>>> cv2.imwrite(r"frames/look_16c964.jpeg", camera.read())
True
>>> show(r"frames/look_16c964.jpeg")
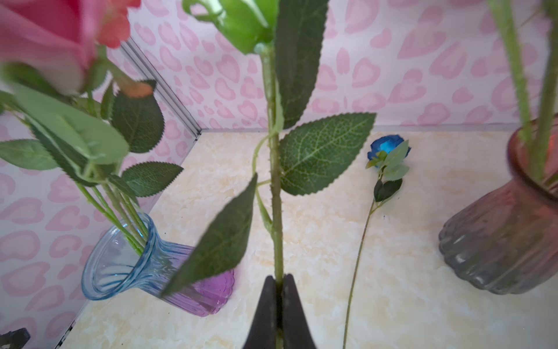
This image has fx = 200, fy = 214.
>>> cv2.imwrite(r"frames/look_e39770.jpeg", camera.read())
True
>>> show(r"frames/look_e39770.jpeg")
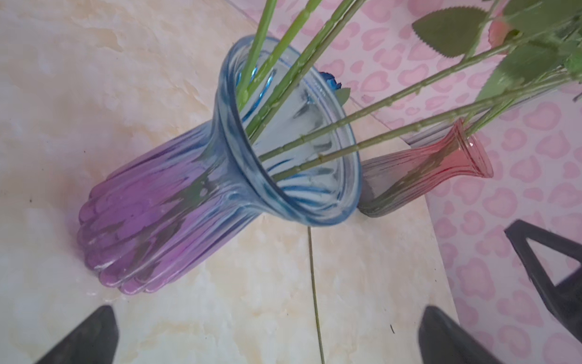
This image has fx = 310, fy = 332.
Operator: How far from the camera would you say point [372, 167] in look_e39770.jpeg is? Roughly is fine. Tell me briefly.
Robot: 60 centimeters from the camera.
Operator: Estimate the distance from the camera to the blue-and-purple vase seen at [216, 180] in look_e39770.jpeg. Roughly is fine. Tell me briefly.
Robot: About 16 centimeters from the camera.
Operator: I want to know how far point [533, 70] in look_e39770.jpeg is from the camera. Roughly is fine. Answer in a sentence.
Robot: That's 20 centimeters.
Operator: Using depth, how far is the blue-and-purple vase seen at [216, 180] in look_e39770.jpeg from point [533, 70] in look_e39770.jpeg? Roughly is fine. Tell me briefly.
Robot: roughly 20 centimeters
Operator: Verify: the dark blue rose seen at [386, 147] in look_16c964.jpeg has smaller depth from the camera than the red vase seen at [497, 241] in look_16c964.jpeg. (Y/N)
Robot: N
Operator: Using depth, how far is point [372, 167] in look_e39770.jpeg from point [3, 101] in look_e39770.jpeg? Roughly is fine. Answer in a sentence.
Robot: They're about 54 centimeters apart.
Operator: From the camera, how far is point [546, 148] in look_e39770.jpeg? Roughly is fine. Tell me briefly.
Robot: Around 80 centimeters.
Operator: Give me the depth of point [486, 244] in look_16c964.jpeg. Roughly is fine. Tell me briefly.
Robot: About 23 centimeters.
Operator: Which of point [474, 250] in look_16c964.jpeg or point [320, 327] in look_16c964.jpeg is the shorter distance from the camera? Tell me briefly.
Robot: Looks like point [474, 250] in look_16c964.jpeg.
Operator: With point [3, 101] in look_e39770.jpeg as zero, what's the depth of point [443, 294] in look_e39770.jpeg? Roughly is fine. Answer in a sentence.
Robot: It's 53 centimeters farther away.
